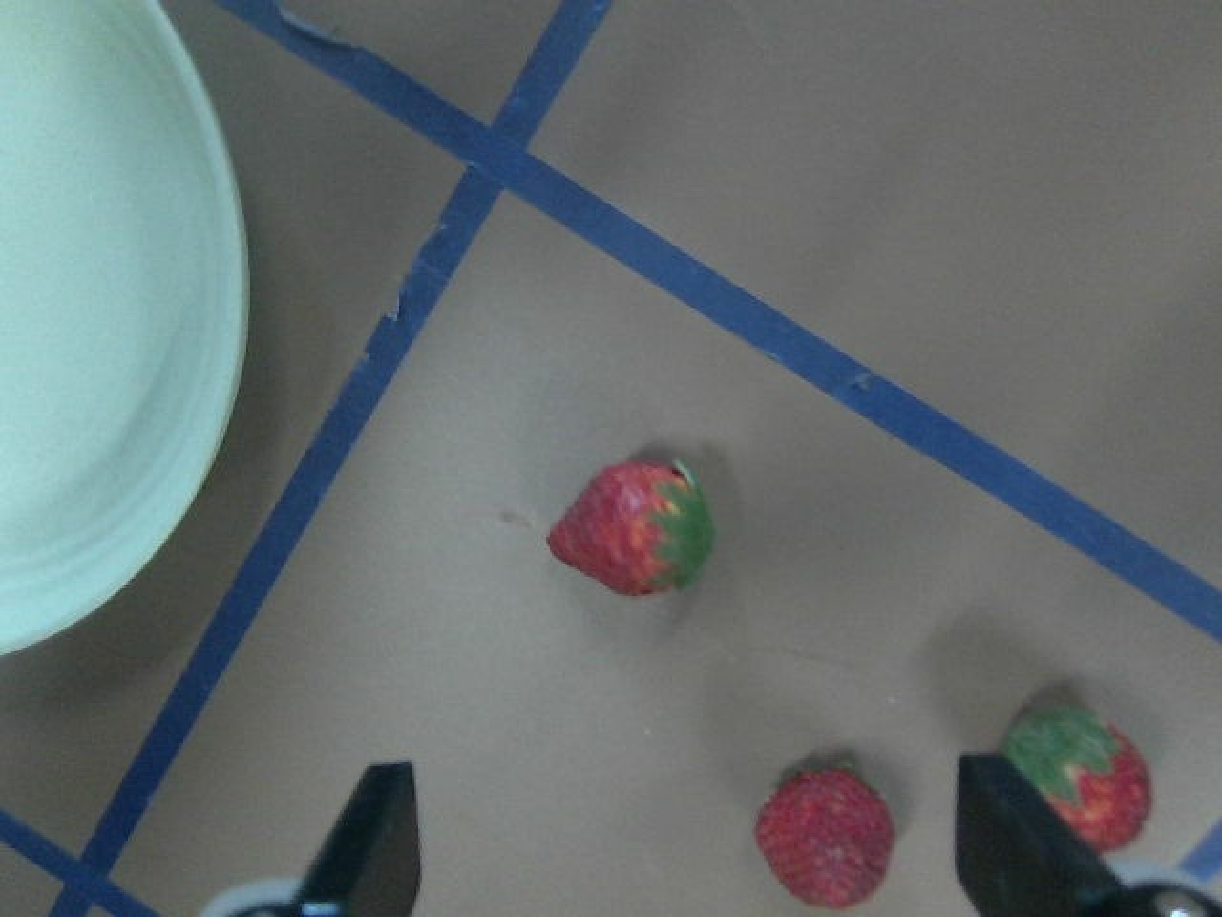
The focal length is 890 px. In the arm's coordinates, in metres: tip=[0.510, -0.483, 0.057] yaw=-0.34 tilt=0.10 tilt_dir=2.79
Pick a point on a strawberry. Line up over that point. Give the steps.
Strawberry: at (634, 533)
Where the gripper would land: (690, 668)
Offset right in the image ≈ -0.011 m
Offset up in the image ≈ 0.038 m
Image right, in the arm's axes = (cos(yaw), sin(yaw)) = (cos(-0.34), sin(-0.34)) = (0.943, -0.333)
Image up, in the arm's axes = (-sin(yaw), cos(yaw)) = (0.333, 0.943)
Move = offset right · image right + offset up · image up = -0.011 · (0.943, -0.333) + 0.038 · (0.333, 0.943) = (0.002, 0.039) m
Goal = tip + move = (0.510, -0.483) + (0.002, 0.039) = (0.512, -0.444) m
Distance to move = √(0.002² + 0.039²) = 0.039 m
Already lined up (within 0.02 m)? 0.039 ≥ 0.02, so no
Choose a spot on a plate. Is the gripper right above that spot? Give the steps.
Plate: at (121, 211)
Where the gripper would land: (690, 668)
Offset right in the image ≈ -0.134 m
Offset up in the image ≈ 0.114 m
Image right, in the arm's axes = (cos(yaw), sin(yaw)) = (cos(-0.34), sin(-0.34)) = (0.943, -0.333)
Image up, in the arm's axes = (-sin(yaw), cos(yaw)) = (0.333, 0.943)
Move = offset right · image right + offset up · image up = -0.134 · (0.943, -0.333) + 0.114 · (0.333, 0.943) = (-0.088, 0.152) m
Goal = tip + move = (0.510, -0.483) + (-0.088, 0.152) = (0.422, -0.331) m
Distance to move = √((-0.088)² + 0.152²) = 0.176 m
Lined up (within 0.02 m)? 0.176 ≥ 0.02, so no
